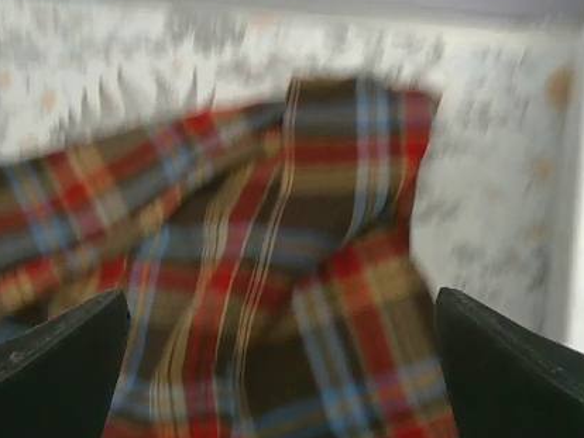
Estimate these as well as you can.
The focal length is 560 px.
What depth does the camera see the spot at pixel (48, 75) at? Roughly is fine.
around 51 cm

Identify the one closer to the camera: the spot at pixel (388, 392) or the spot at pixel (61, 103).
the spot at pixel (388, 392)

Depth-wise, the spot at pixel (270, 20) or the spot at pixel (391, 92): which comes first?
the spot at pixel (391, 92)

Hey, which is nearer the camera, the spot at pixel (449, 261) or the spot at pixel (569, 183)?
the spot at pixel (569, 183)

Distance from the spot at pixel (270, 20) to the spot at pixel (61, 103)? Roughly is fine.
around 20 cm

